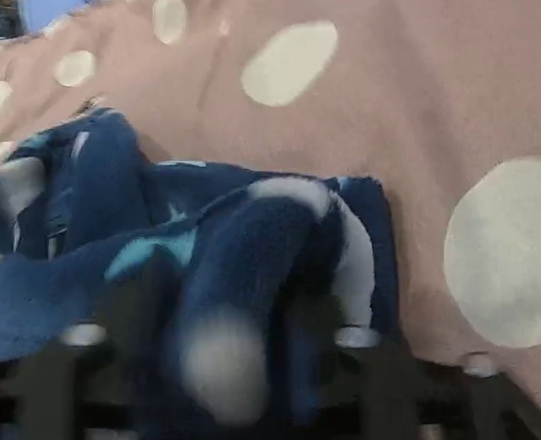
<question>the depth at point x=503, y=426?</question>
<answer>roughly 0.061 m</answer>
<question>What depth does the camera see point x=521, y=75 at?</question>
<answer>roughly 0.166 m</answer>
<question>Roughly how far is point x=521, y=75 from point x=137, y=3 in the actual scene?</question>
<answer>roughly 0.586 m</answer>
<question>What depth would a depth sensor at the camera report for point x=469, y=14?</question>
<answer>roughly 0.199 m</answer>
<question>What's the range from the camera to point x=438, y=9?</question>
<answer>roughly 0.213 m</answer>
